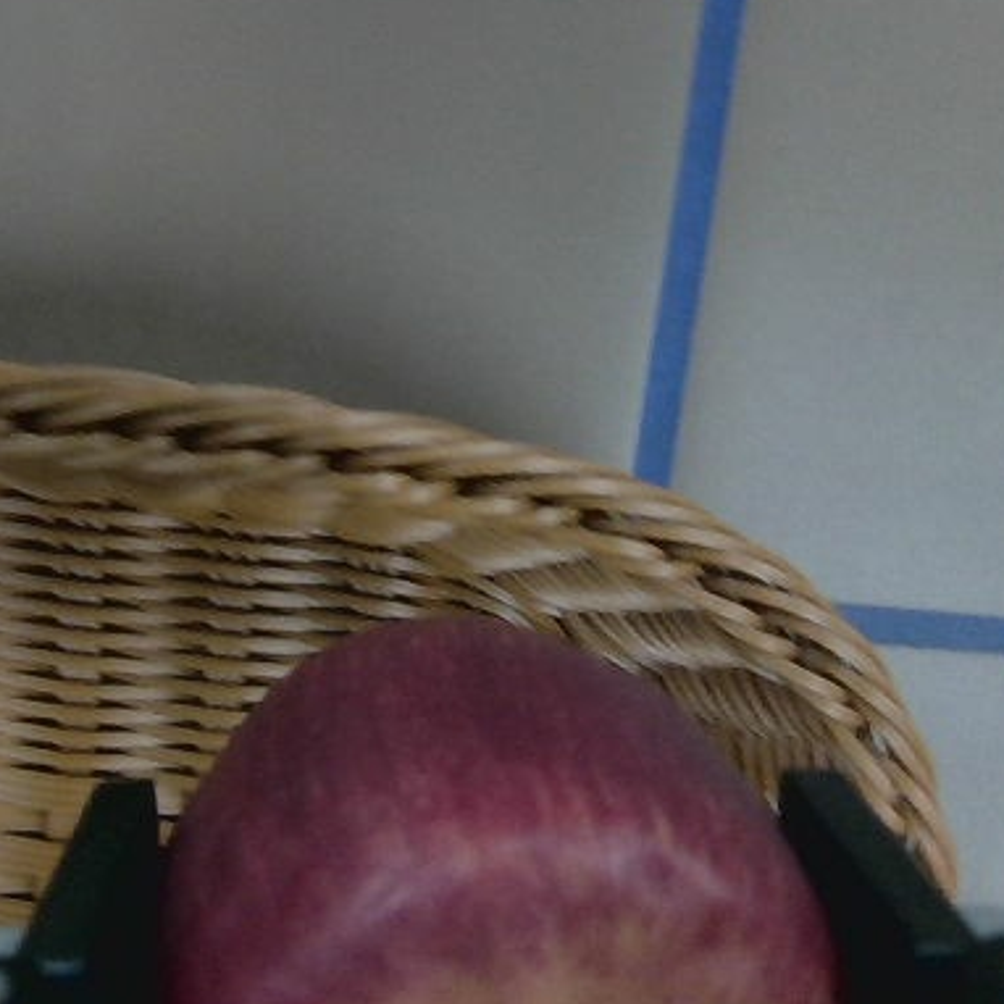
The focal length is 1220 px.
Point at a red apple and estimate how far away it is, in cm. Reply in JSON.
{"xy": [463, 816], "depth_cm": 12.9}
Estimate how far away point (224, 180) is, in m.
0.26
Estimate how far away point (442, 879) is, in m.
0.13
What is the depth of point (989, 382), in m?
0.29
